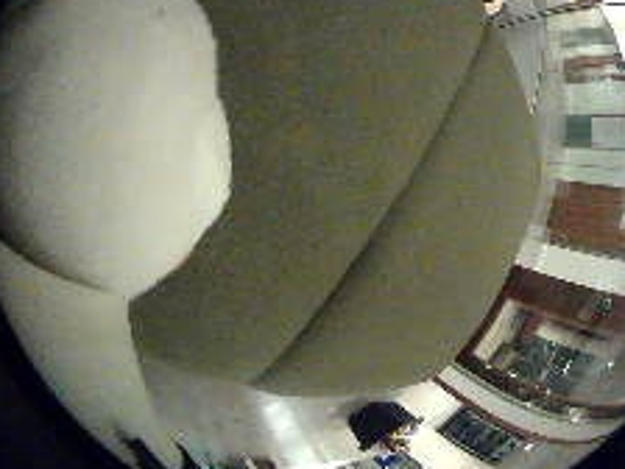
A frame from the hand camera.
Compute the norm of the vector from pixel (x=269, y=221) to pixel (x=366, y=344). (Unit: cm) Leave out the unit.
21.7
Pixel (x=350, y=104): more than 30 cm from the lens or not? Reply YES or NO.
NO.
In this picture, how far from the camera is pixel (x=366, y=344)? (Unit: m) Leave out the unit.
0.273
